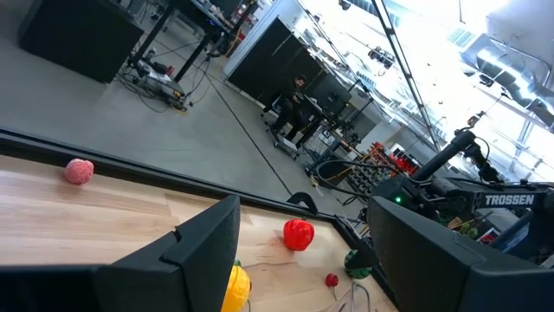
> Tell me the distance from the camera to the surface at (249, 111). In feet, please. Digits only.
16.1
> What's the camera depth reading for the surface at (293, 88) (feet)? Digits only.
14.5
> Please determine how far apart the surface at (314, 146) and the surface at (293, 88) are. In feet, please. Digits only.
3.1
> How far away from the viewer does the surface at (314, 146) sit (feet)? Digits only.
14.6
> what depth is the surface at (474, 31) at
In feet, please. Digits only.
10.3
